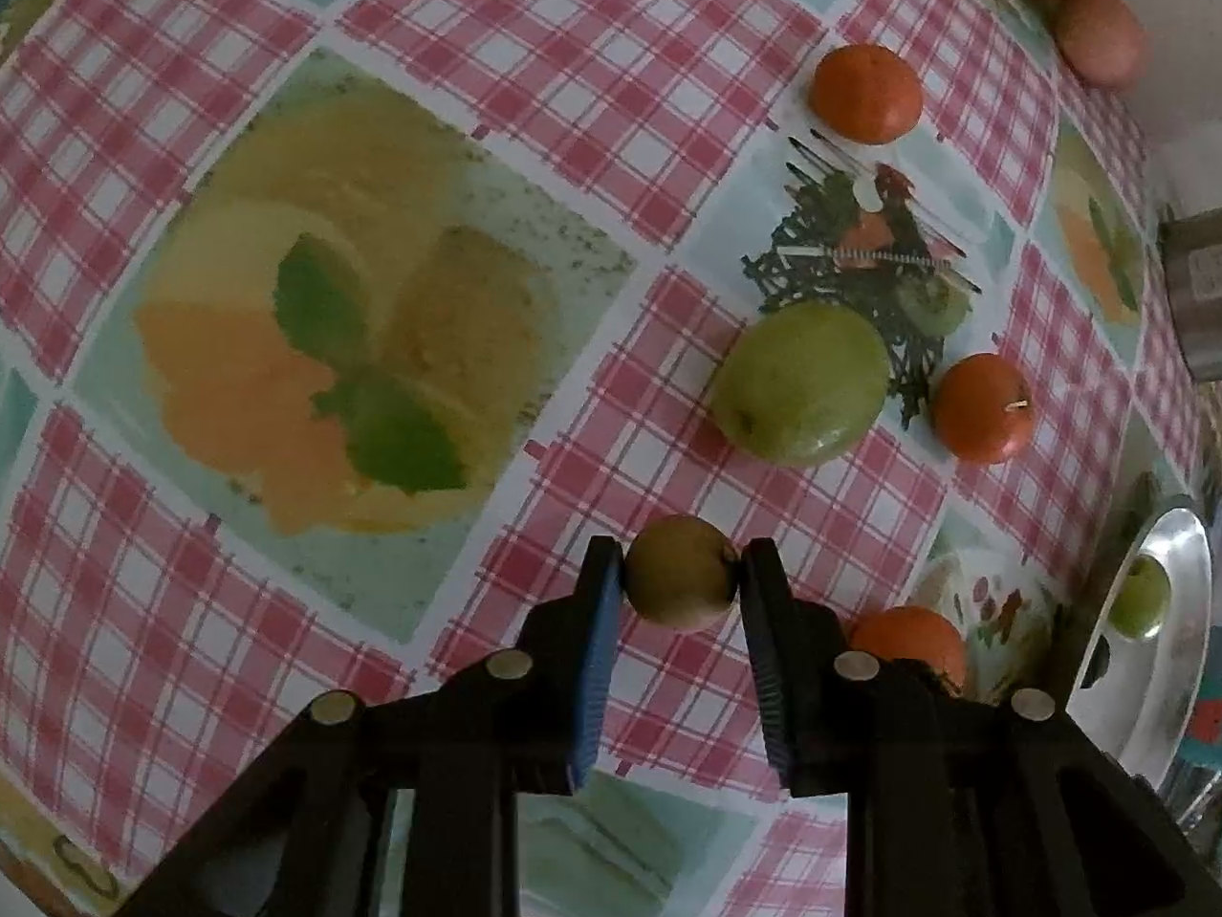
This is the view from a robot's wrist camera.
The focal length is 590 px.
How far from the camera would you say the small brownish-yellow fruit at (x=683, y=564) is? 10.7cm.
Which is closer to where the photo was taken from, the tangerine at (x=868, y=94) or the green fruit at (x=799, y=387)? The green fruit.
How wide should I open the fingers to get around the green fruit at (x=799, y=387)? 3.9cm.
